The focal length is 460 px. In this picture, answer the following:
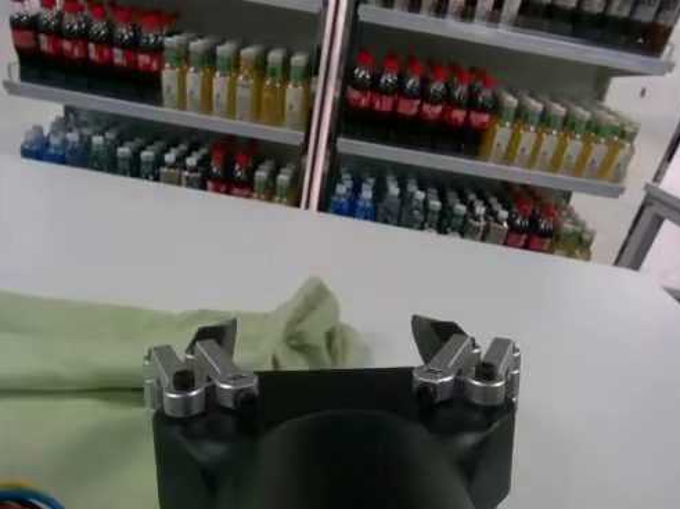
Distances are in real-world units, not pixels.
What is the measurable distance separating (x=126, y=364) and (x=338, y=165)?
1.373 meters

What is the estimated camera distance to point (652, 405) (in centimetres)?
35.6

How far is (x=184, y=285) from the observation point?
1.306 feet

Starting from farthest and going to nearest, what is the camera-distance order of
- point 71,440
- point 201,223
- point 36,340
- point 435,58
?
1. point 435,58
2. point 201,223
3. point 36,340
4. point 71,440

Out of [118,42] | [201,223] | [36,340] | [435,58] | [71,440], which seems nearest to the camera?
[71,440]

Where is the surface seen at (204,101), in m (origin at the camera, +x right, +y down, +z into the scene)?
(-0.400, -0.449, 1.347)

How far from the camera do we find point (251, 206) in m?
0.577

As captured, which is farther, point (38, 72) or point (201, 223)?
point (38, 72)

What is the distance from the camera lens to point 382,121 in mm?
1362

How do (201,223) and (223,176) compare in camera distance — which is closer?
(201,223)

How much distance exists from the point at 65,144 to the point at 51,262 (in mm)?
1227

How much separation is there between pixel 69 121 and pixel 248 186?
720 millimetres

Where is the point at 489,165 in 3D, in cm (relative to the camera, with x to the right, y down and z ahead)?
(43.9, -26.2, 135.5)

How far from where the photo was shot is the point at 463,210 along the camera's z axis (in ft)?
4.710

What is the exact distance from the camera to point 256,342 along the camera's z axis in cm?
34.0

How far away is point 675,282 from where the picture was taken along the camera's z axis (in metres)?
2.175

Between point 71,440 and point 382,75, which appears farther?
point 382,75

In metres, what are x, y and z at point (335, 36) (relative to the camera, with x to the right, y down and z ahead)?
(-0.011, -0.549, 1.159)

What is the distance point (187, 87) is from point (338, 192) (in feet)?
1.759

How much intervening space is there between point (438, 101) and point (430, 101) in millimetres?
24

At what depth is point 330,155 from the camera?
1.306 meters

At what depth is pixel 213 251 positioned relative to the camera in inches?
18.22

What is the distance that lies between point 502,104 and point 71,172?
44.99 inches
